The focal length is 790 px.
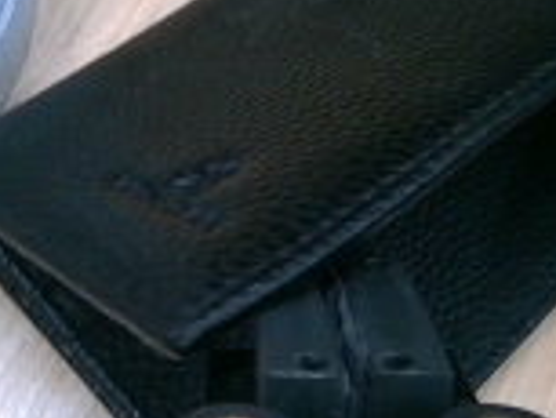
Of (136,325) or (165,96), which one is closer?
(136,325)

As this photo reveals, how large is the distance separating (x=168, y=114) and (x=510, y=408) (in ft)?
0.22

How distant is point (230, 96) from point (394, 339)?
0.05 metres

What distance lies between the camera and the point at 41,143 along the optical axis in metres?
0.12

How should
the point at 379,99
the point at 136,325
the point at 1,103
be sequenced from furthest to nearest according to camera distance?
1. the point at 1,103
2. the point at 379,99
3. the point at 136,325

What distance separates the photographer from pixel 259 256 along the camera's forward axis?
9.0 cm

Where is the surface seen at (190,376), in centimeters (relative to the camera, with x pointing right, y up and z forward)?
(-1.4, -2.6, 12.3)

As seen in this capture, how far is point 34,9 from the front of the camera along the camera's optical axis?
0.18 m

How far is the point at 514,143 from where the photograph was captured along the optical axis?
177mm

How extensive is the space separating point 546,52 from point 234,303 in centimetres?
5.6

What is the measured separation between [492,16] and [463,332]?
0.06m

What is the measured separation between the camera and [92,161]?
112mm

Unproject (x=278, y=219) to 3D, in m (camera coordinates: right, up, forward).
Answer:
(0.000, -0.001, 0.093)

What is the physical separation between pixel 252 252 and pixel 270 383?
18mm

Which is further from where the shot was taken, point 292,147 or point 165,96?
point 165,96

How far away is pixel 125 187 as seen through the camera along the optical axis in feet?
0.34

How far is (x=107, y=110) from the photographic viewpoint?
124 mm

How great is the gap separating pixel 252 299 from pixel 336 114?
0.03m

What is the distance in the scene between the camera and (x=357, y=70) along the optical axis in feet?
0.38

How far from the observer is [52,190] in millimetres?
107

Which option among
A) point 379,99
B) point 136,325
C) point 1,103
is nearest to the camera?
point 136,325

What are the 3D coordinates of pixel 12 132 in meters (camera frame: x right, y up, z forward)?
(-0.043, 0.012, 0.126)

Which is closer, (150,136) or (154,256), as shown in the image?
(154,256)
